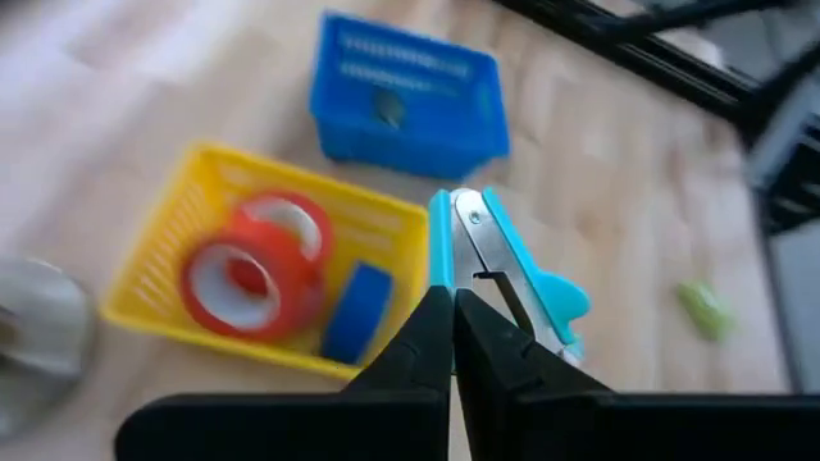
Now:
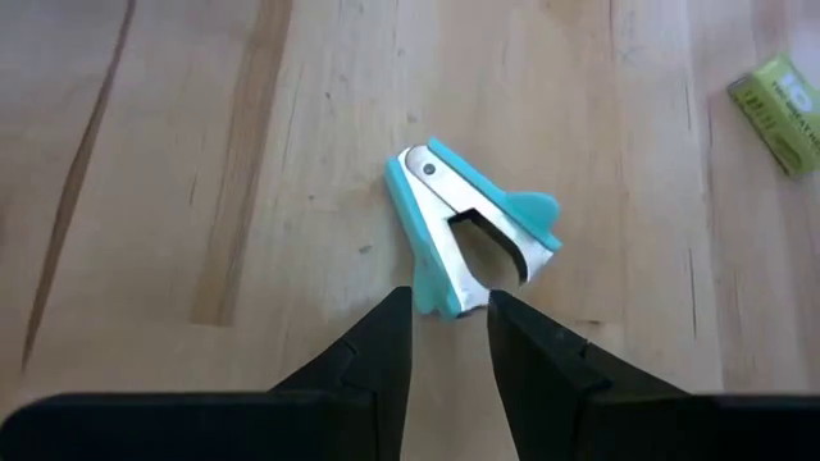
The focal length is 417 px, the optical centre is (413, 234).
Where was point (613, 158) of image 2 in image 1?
[610, 315]
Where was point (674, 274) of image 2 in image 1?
[637, 376]
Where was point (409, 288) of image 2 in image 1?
on the gripper
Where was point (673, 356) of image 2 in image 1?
hidden
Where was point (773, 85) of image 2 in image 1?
[695, 295]
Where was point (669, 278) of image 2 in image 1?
[634, 377]
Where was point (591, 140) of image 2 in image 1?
[600, 304]
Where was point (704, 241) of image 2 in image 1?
[655, 365]
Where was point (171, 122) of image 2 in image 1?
hidden
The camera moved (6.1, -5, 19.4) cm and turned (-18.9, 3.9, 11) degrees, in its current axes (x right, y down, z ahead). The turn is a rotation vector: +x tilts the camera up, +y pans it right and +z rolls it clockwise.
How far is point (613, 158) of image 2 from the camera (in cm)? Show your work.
In image 1: (610, 315)
Lens distortion: small
Without the rotation = (610, 315) rotated by (18.9, -3.9, -11) degrees = (576, 141)
Parallax in x = 576 - 613 = -37 px
Pixels from centre = 576 - 413 = 163 px
Depth = (focal length × move right - pixels from centre × move ahead) / parallax = (417 × 6.1 - 163 × 19.4) / (-37) = (2543.7 - 3162.2) / (-37) = -618.5 / (-37) = 16.7 cm
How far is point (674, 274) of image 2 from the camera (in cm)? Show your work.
In image 1: (637, 376)
Lens distortion: small
Without the rotation = (637, 376) rotated by (18.9, -3.9, -11) degrees = (603, 193)
Parallax in y = 193 - 274 = -81 px
Pixels from centre = 193 - 234 = -41 px
Depth = (focal length × move down - pixels from centre × move ahead) / parallax = (417 × (-5) - (-41) × 19.4) / (-81) = (-2085 - (-795.4)) / (-81) = -1289.6 / (-81) = 15.9 cm
